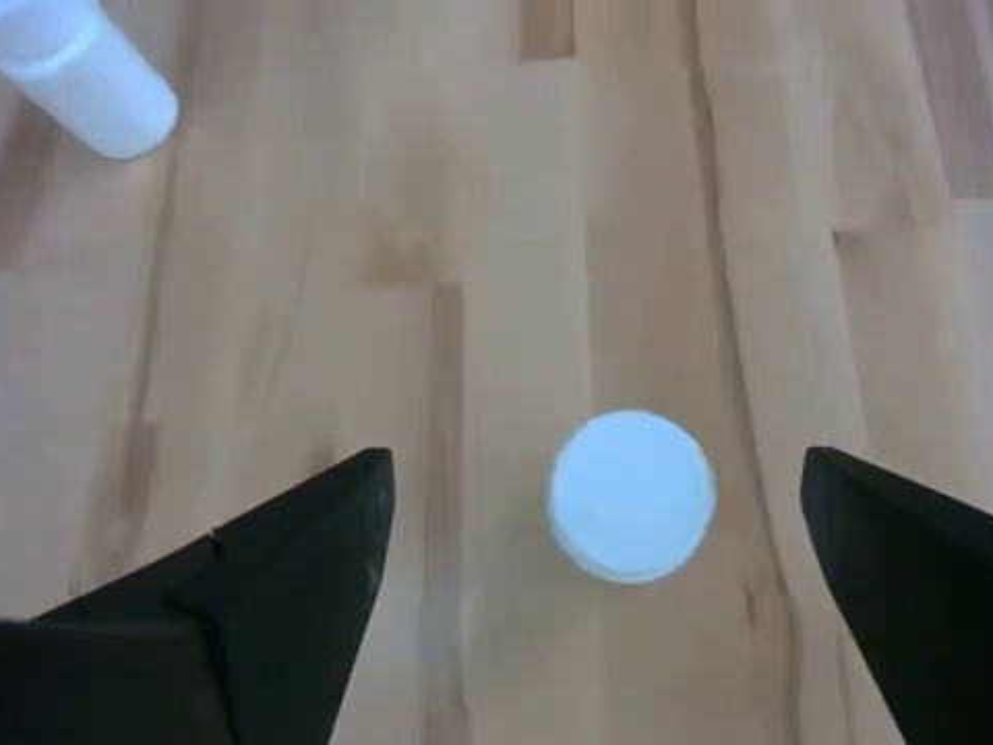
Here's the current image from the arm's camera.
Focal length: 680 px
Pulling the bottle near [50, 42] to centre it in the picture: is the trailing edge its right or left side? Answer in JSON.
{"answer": "left"}

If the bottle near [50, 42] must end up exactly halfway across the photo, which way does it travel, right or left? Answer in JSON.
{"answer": "right"}

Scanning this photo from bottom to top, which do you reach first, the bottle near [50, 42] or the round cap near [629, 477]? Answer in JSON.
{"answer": "the round cap"}

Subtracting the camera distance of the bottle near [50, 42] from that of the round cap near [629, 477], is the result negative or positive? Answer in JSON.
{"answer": "negative"}

